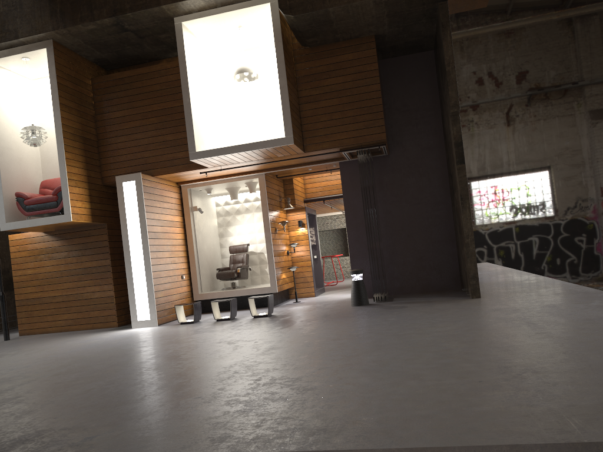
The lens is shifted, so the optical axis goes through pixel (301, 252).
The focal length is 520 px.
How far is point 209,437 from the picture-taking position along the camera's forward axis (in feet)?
10.6

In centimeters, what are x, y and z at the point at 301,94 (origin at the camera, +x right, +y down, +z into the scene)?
(1, -308, 1018)

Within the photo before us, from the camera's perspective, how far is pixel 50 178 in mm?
11422

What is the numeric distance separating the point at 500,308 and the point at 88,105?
8991mm

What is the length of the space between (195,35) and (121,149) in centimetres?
281

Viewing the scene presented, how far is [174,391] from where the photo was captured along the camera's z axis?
15.1ft

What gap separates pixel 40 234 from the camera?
11.5m

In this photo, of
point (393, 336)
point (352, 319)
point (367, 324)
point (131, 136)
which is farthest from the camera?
point (131, 136)

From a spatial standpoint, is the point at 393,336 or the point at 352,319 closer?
the point at 393,336

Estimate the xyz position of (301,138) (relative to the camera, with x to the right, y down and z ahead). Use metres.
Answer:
(-0.01, -2.19, 10.05)

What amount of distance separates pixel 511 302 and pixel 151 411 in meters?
5.93

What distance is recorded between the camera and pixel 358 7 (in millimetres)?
8684

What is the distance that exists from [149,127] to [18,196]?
2.93 meters

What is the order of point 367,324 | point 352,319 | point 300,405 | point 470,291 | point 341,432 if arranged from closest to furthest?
point 341,432
point 300,405
point 367,324
point 352,319
point 470,291

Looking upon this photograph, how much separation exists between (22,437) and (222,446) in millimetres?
1661

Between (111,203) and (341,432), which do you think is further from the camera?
(111,203)

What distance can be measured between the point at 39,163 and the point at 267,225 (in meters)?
5.16

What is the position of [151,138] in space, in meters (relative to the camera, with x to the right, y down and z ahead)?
(-3.13, -2.38, 10.86)

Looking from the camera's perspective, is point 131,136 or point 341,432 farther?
point 131,136

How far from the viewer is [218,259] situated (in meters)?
13.4

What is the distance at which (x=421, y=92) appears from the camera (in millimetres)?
11064

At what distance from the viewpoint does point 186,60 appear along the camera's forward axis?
382 inches

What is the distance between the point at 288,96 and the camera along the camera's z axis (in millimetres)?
9347
